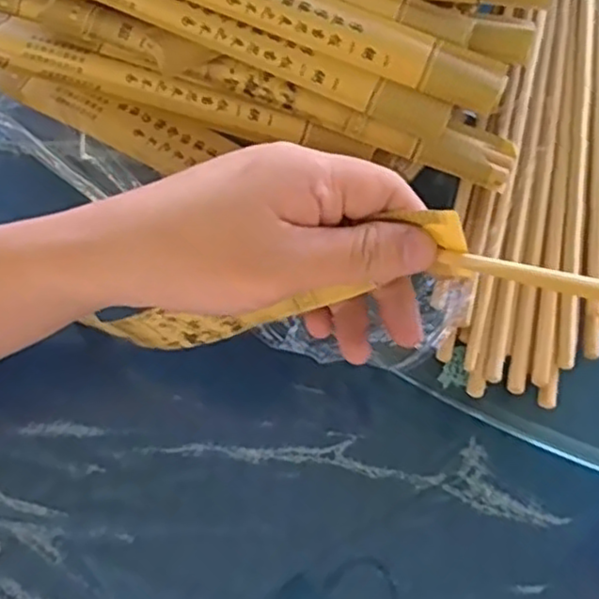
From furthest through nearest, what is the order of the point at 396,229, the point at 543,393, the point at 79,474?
the point at 79,474, the point at 543,393, the point at 396,229

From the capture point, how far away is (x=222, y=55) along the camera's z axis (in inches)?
13.60

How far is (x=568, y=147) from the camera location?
359mm

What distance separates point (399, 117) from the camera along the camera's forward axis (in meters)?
0.330

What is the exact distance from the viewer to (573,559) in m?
0.340

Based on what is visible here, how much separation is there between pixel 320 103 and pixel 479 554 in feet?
0.748

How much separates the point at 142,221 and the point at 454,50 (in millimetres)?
175

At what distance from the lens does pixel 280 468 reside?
0.356 meters

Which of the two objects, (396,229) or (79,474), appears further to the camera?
(79,474)

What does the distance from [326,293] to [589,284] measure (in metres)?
0.105

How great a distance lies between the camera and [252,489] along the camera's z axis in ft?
1.157

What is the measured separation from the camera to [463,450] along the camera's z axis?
0.359 m

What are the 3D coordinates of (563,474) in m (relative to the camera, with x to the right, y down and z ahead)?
(0.130, 0.085, 0.353)

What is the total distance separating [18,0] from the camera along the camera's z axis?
0.388 metres

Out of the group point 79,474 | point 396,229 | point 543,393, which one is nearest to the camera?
point 396,229

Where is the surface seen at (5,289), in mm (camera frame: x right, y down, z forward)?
(-116, -5, 276)

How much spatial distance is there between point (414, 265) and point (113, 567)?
0.660ft

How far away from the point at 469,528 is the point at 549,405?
72mm

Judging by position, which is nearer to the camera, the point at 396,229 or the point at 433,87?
the point at 396,229

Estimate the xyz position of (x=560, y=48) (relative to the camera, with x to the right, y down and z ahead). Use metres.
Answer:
(0.147, -0.141, 0.377)

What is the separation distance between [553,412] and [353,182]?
0.150 meters

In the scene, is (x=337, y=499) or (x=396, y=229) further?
(x=337, y=499)

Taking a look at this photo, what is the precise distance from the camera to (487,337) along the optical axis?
1.074ft
